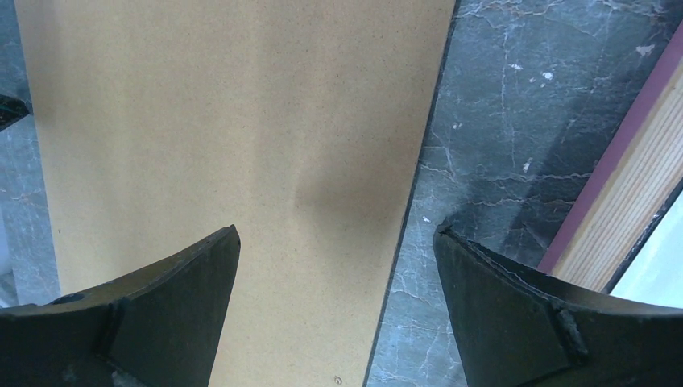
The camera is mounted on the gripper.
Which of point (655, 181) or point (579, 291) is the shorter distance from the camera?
Point (579, 291).
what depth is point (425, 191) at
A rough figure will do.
0.15 m.
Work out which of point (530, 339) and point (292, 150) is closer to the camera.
Point (530, 339).
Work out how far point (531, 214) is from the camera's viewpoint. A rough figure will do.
0.13 m.
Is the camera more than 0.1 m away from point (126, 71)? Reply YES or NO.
YES.
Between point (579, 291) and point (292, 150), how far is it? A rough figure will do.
0.13 m.
